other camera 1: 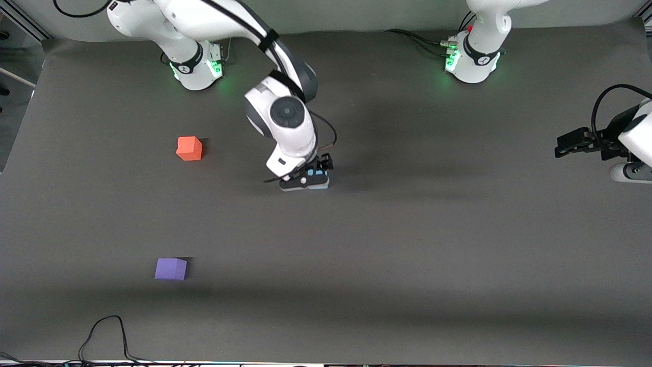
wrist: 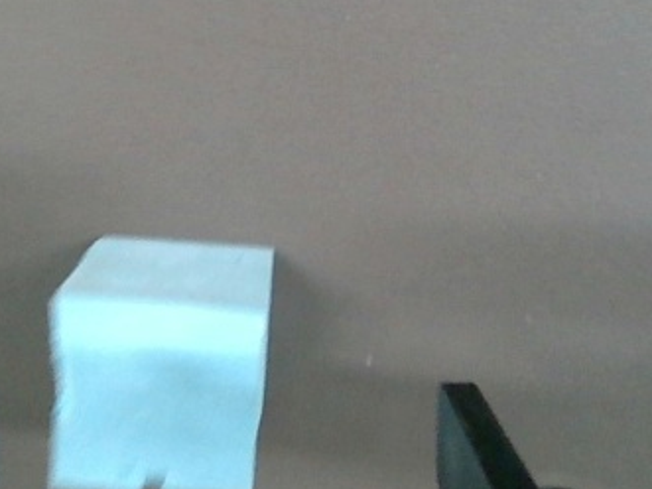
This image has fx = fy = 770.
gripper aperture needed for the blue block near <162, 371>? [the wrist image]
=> 62 millimeters
